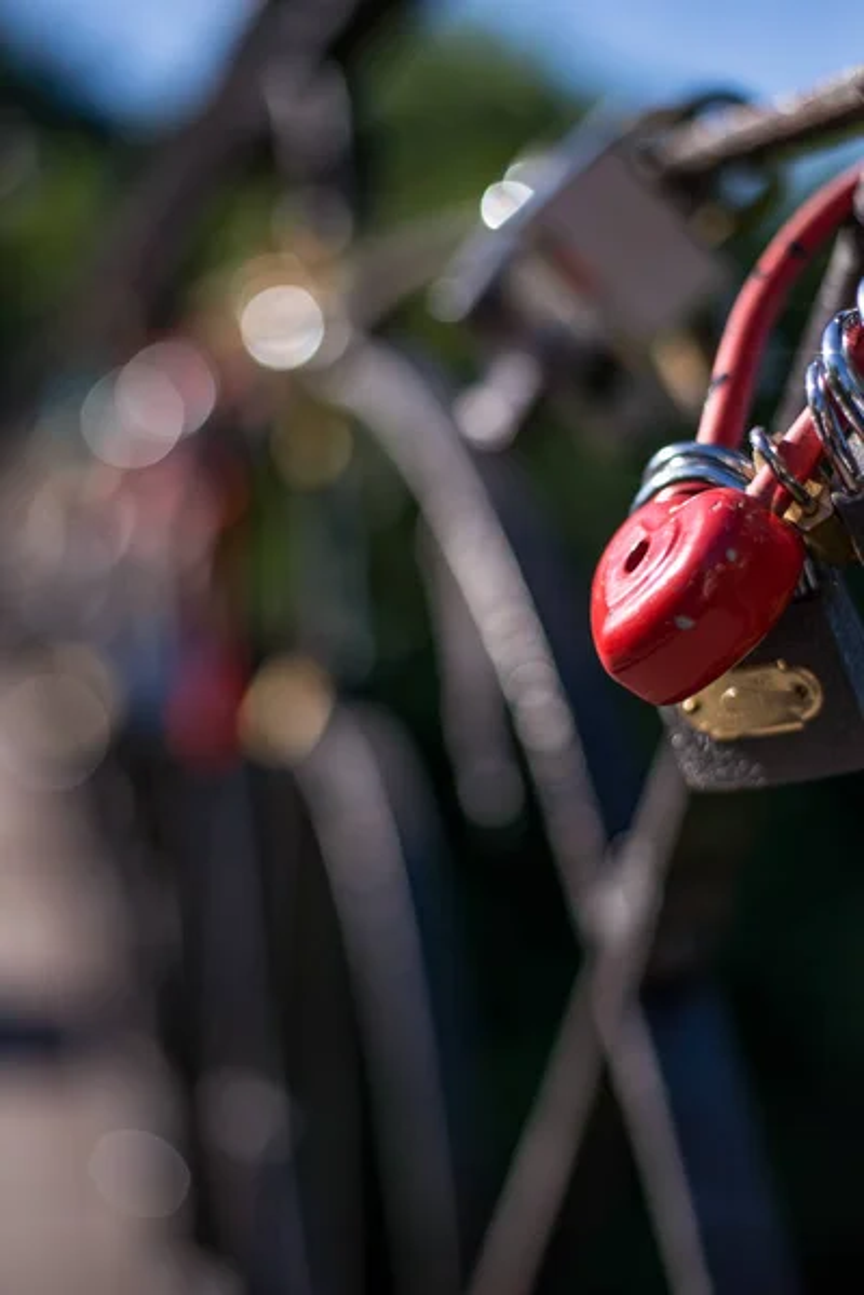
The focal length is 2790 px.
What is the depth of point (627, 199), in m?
0.757
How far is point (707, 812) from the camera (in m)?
0.750
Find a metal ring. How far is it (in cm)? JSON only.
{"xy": [687, 475], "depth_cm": 59.0}
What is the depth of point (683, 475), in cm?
59.0
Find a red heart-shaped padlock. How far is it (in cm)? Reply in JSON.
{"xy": [692, 590], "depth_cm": 56.5}
